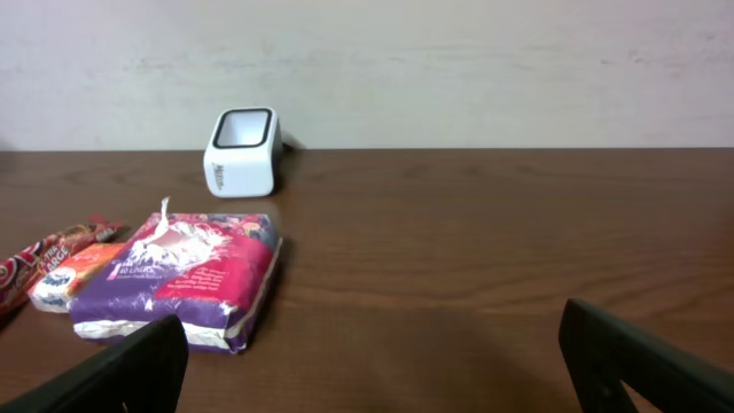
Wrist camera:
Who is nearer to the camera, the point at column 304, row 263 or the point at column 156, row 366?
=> the point at column 156, row 366
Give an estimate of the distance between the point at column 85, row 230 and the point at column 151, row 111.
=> around 28.7 cm
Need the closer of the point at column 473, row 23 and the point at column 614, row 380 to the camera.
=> the point at column 614, row 380
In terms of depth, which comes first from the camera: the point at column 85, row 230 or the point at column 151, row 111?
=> the point at column 85, row 230
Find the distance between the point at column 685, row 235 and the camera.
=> around 38.7 cm
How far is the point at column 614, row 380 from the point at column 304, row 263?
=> around 31.8 cm
